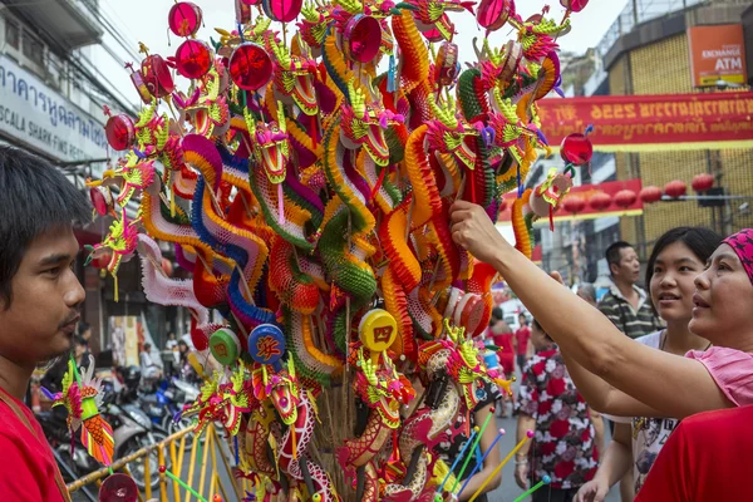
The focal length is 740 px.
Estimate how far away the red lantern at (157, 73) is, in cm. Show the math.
Edges: (149, 54), (163, 97)
Actual size ≈ 9.9 cm
Size in the image = √((163 - 149)² + (97 - 54)²) = 45 px
Depth = focal length · actual size / size in the image = 740 · 9.9 / 45 = 162.8 cm
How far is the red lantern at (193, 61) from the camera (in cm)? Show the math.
Edges: (192, 38), (192, 79)
Actual size ≈ 8.4 cm
Size in the image = 79 - 38 = 41 px
Depth = focal length · actual size / size in the image = 740 · 8.4 / 41 = 151.6 cm
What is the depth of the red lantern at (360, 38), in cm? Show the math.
Edges: (362, 13), (362, 63)
Actual size ≈ 9.2 cm
Size in the image = 63 - 13 = 50 px
Depth = focal length · actual size / size in the image = 740 · 9.2 / 50 = 136.2 cm
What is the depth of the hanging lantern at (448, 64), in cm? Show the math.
Edges: (449, 42), (445, 86)
Actual size ≈ 10.5 cm
Size in the image = √((449 - 445)² + (86 - 42)²) = 44 px
Depth = focal length · actual size / size in the image = 740 · 10.5 / 44 = 176.6 cm
